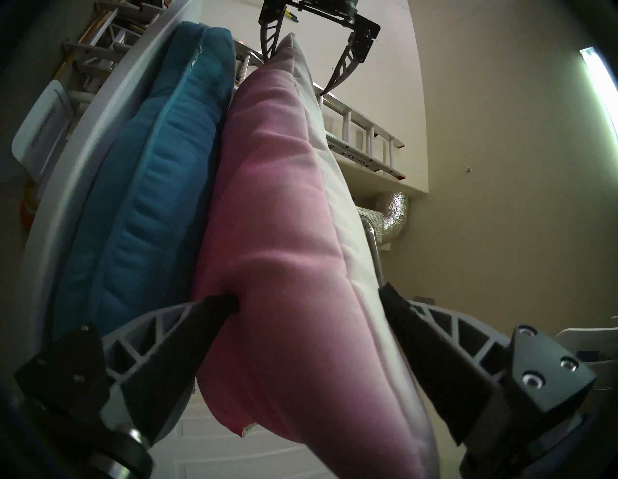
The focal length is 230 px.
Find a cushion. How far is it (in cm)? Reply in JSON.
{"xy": [140, 230], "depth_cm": 13.5}
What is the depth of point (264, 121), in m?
0.172
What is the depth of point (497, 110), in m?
1.851
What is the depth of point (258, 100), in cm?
20.0
